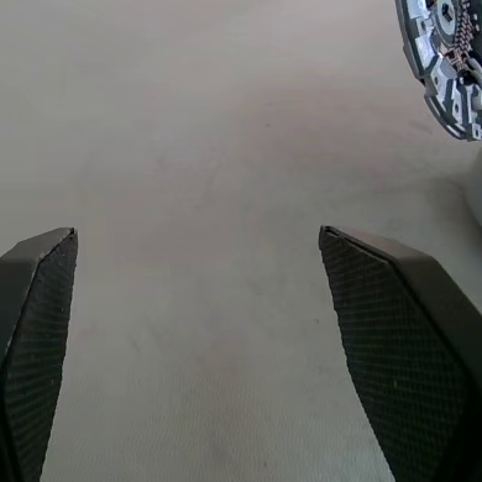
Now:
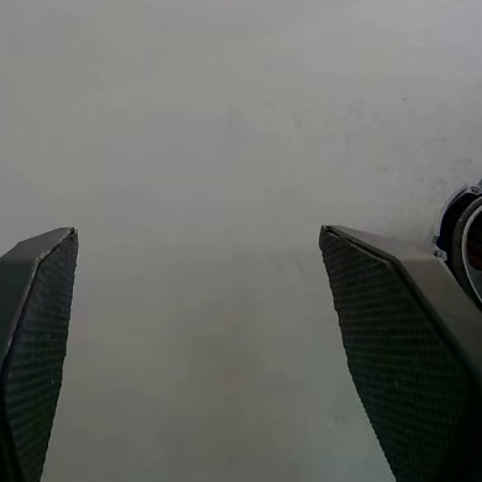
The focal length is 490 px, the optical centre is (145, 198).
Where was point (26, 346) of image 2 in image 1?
on the gripper
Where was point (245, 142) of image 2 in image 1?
[107, 170]
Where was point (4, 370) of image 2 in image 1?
on the gripper
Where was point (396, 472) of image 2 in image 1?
on the gripper
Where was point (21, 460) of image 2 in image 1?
on the gripper
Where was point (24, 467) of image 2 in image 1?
on the gripper
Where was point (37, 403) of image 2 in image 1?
on the gripper
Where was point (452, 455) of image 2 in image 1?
on the gripper
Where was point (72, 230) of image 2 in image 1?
on the gripper
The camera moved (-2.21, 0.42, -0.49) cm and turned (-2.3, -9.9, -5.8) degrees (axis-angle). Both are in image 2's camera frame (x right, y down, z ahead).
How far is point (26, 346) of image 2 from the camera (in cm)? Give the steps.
In image 1: it moves with the camera, so can't triangulate
Depth by eye ≈ 6.7 cm
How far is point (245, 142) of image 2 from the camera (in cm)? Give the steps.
In image 1: (107, 170)
Lens distortion: small
Corrected for the turn = (107, 170) rotated by (2.3, 9.9, 5.8) degrees = (196, 151)
Disparity in x = 196 − 245 = -49 px
Pixels from centre = 196 − 145 = 51 px
Depth = (focal length × move right − pixels from centre × move ahead) ÷ disparity = (490 × (-2.21) − 51 × (-0.49)) ÷ (-49) = (-1082.9 − (-24.99)) ÷ (-49) = -1057.91 ÷ (-49) = 21.6 cm
